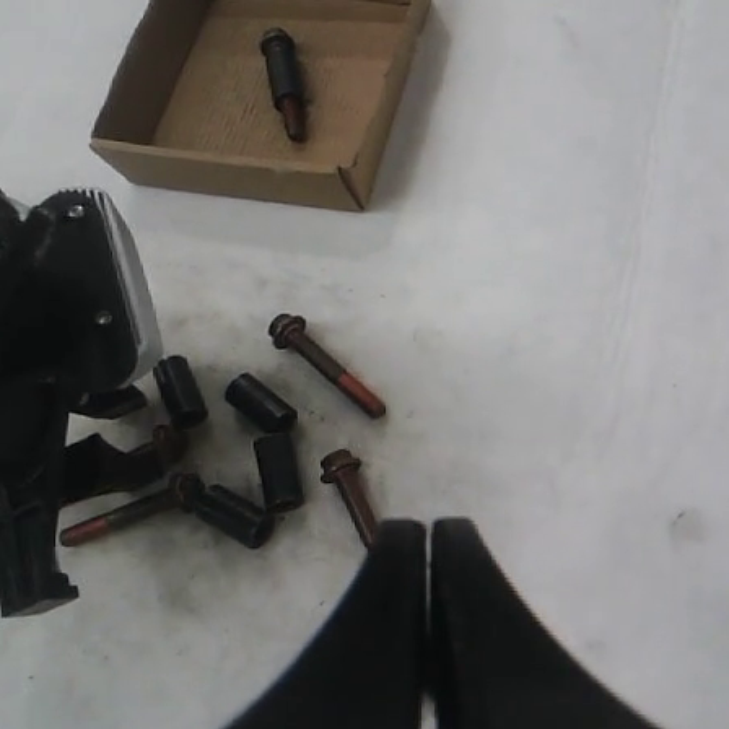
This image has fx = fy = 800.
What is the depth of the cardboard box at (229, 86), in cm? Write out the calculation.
Physical size ≈ 16.5 cm
Edge pixels: (116, 73), (397, 107)
Apparent size = √((397 - 116)² + (107 - 73)²) = 283 px
Distance = focal length · physical size / apparent size = 800 · 16.5 / 283 = 46.6 cm
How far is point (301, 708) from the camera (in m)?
0.070
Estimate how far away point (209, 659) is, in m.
0.362
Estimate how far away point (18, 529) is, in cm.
29.0
